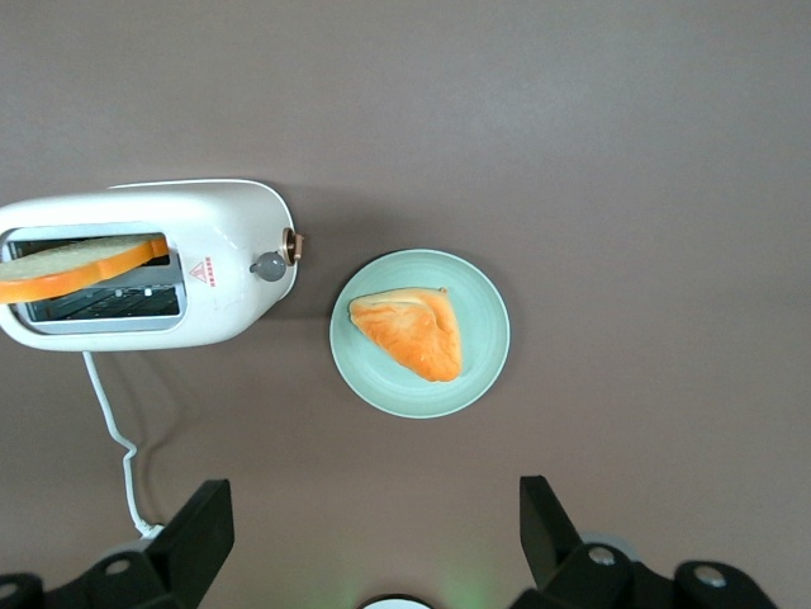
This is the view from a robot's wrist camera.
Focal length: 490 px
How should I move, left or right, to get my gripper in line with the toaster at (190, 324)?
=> Hmm, left.
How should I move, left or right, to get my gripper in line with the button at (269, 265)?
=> Hmm, left.
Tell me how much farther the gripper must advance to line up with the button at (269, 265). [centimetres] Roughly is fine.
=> About 25 centimetres, forward only.
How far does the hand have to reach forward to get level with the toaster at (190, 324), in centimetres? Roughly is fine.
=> 24 centimetres forward.
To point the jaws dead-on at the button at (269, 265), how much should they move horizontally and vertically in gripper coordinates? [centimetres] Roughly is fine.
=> You'd move 11 centimetres left and 5 centimetres up.
